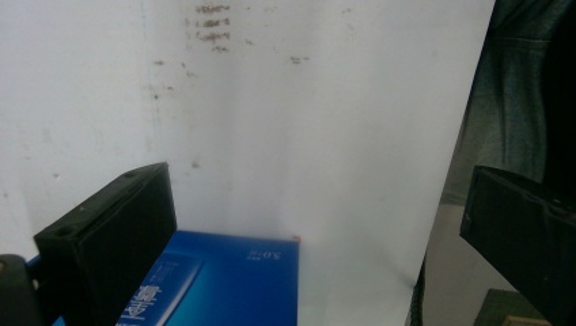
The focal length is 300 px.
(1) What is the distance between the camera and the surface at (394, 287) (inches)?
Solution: About 13.7 inches
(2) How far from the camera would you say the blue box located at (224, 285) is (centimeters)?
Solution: About 25.6 centimeters
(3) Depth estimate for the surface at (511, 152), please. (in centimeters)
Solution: About 39.7 centimeters
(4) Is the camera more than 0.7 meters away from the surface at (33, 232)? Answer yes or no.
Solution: No
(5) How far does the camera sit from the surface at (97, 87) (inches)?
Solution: About 11.0 inches
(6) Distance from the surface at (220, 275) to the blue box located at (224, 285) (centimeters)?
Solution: About 1.5 centimeters
